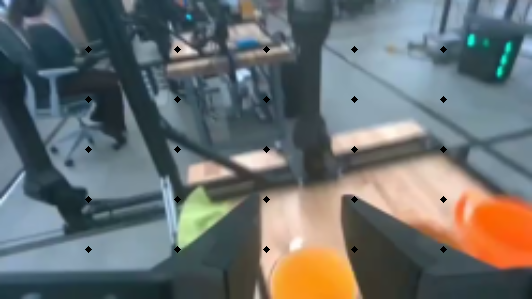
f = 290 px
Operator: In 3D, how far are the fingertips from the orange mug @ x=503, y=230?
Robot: Approx. 376 mm
